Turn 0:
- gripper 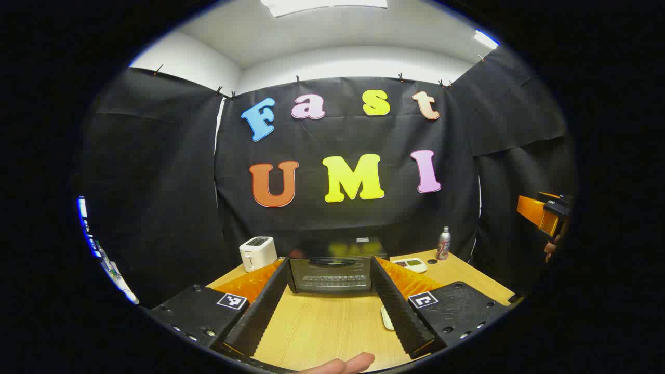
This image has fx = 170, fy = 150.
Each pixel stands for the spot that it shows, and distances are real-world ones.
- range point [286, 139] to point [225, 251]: 89.6 cm
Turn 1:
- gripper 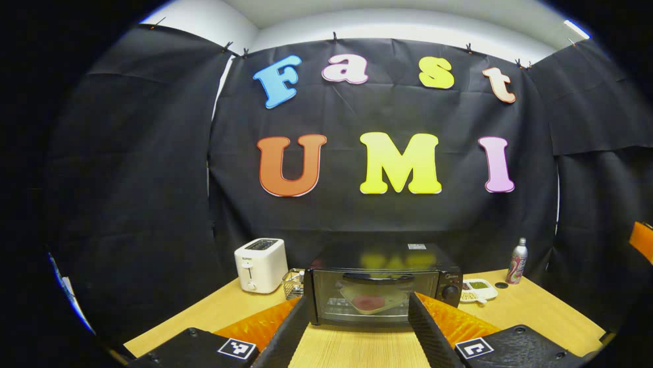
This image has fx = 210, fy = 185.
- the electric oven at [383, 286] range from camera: 34.3 cm
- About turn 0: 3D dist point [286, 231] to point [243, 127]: 82.7 cm
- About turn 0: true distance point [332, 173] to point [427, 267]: 72.1 cm
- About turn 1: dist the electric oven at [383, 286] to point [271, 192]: 64.4 cm
